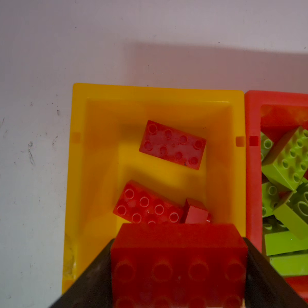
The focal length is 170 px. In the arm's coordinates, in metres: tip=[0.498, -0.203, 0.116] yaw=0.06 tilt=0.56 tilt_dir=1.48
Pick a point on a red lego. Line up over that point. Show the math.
Red lego: pixel (179, 266)
Where the gripper would land: (177, 251)
Gap right in the image ≈ -0.002 m
Gap up in the image ≈ 0.003 m
Image right, in the arm's axes = (cos(yaw), sin(yaw)) = (cos(0.06), sin(0.06)) = (0.998, 0.060)
Image up, in the arm's axes = (-sin(yaw), cos(yaw)) = (-0.060, 0.998)
Move = gap right × image right + gap up × image up = -0.002 × (0.998, 0.060) + 0.003 × (-0.060, 0.998) = (-0.002, 0.003) m
Target = tip + move = (0.498, -0.203) + (-0.002, 0.003) = (0.496, -0.200) m
Length of the move = √((-0.002)² + 0.003²) = 0.004 m
Already lined up (within 0.02 m)? 0.004 < 0.02, so yes
